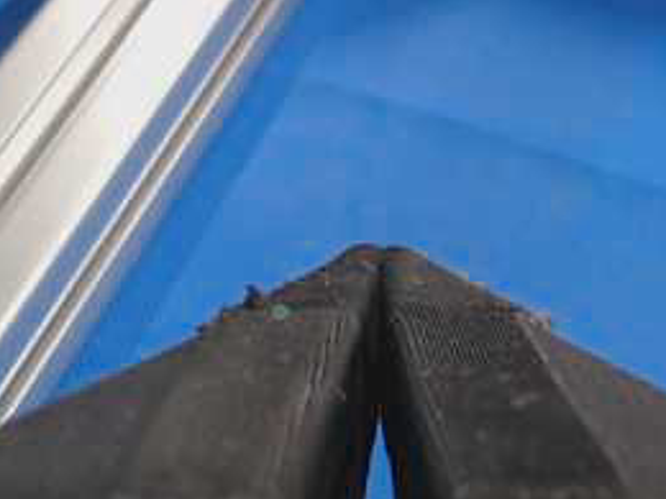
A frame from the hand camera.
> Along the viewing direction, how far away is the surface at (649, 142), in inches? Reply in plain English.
Looking through the camera, the surface at (649, 142) is about 12.1 in away.
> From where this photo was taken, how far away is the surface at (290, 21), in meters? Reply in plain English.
The surface at (290, 21) appears at a camera distance of 0.324 m.
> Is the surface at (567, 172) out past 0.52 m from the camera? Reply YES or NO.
NO
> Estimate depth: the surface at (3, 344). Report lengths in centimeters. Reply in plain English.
The range from the camera to the surface at (3, 344) is 24.0 cm.
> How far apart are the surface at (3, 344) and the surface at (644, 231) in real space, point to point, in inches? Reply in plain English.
The straight-line distance between the surface at (3, 344) and the surface at (644, 231) is 4.7 in.
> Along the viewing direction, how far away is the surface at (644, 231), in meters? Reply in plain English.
From the lens, the surface at (644, 231) is about 0.294 m away.
